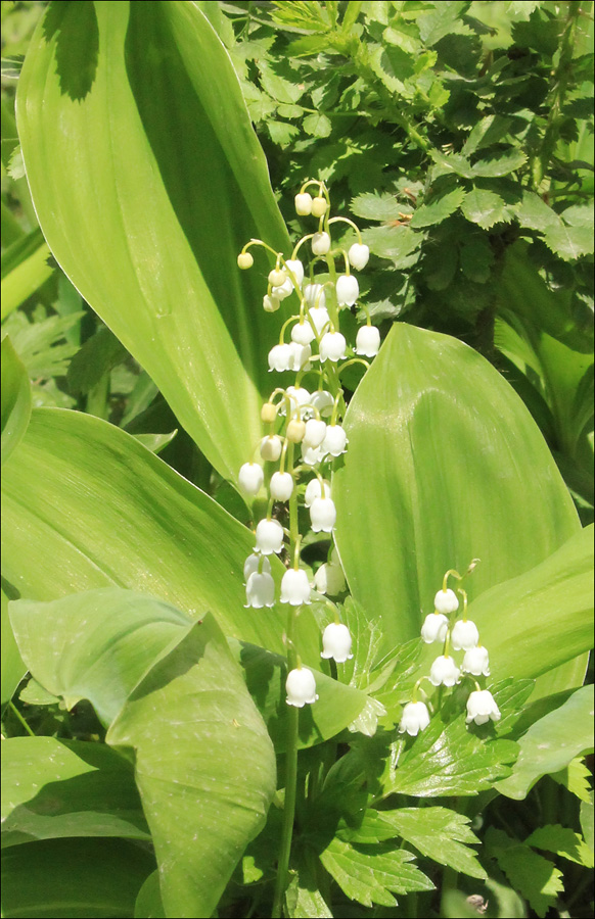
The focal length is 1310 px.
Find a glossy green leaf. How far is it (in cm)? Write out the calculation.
Pixel: (441, 480)
Endpoints: (413, 636), (447, 336)
Size in pixels = √((447 − 413)² + (636 − 336)²) = 302 px
True size ≈ 7.9 cm
Depth = focal length × true size / size in pixels = 1310 × 7.9 / 302 = 34.3 cm
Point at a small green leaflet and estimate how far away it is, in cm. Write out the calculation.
Pixel: (373, 871)
Endpoints: (320, 859), (432, 886)
Size in pixels = √((432 − 320)² + (886 − 859)²) = 115 px
True size ≈ 2.7 cm
Depth = focal length × true size / size in pixels = 1310 × 2.7 / 115 = 30.8 cm
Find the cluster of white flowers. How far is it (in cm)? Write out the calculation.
Pixel: (307, 418)
Endpoints: (290, 704), (319, 185)
Size in pixels = √((319 − 290)² + (704 − 185)²) = 520 px
True size ≈ 12.2 cm
Depth = focal length × true size / size in pixels = 1310 × 12.2 / 520 = 30.7 cm
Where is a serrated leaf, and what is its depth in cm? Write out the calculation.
Pixel: (450, 762)
Endpoints: (386, 777), (517, 748)
Size in pixels = √((517 − 386)² + (777 − 748)²) = 134 px
True size ≈ 3.2 cm
Depth = focal length × true size / size in pixels = 1310 × 3.2 / 134 = 31.3 cm
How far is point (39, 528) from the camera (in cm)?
32.5
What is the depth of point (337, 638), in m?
0.295
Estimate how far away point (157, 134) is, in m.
0.347
